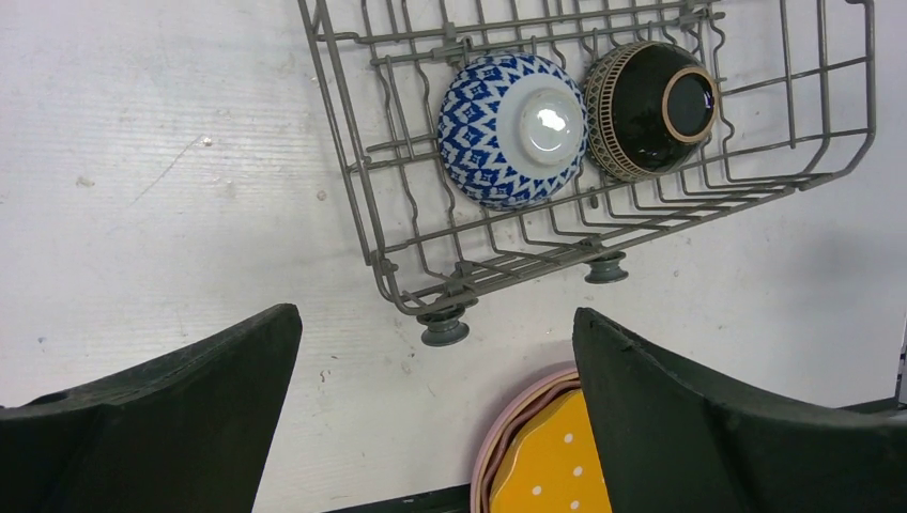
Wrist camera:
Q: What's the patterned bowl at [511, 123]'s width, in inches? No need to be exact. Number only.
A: 4
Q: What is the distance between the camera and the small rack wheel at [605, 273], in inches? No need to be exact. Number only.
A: 12
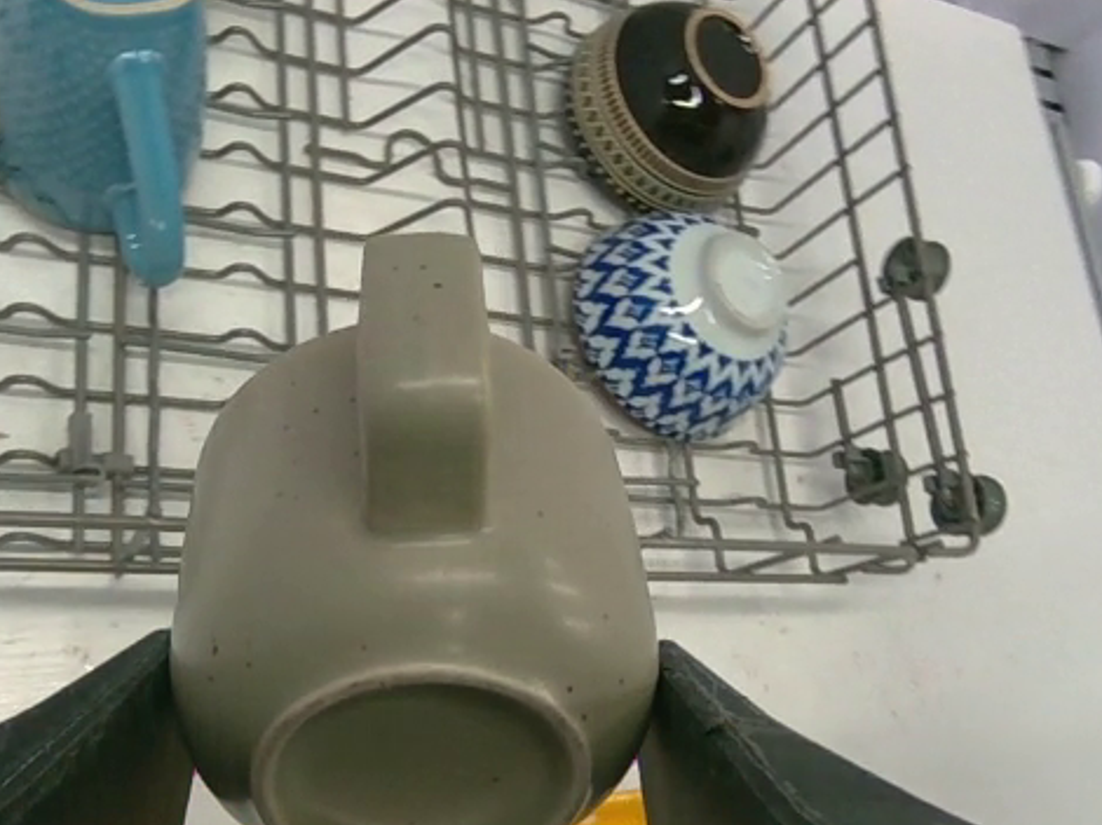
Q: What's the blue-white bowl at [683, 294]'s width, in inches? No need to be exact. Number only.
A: 4
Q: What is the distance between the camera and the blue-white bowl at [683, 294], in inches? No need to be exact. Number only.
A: 18
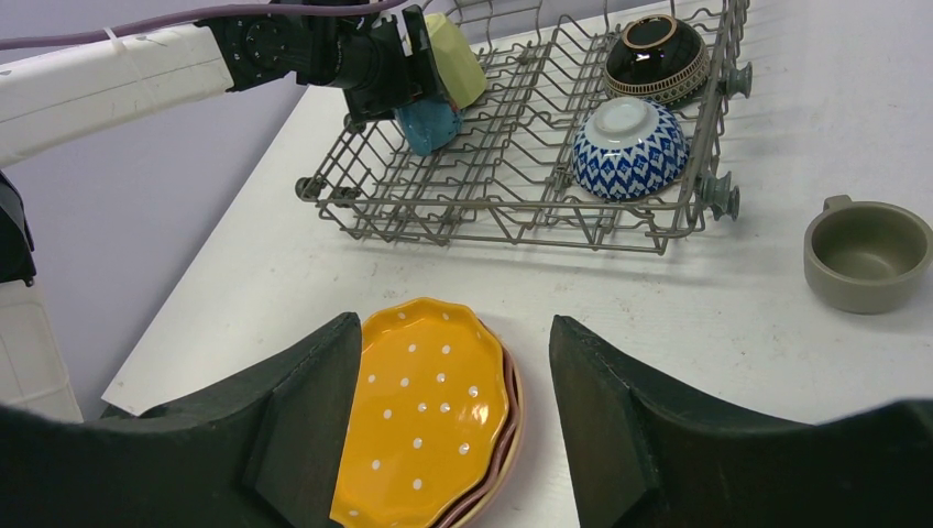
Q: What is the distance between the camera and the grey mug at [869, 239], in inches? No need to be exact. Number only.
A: 13
